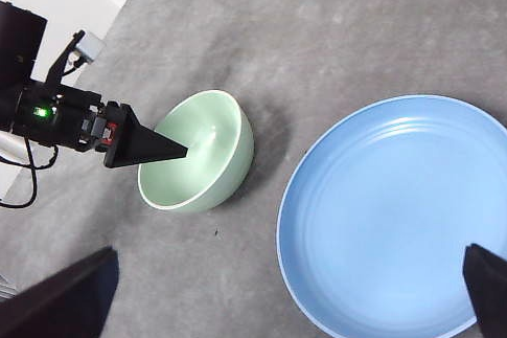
- Is the left half of the image free of the blue plate at 415,179?
- yes
- Hit the blue plate at 415,179 sideways toward the nearest side edge of the frame. Which way is that, left or right?
- right
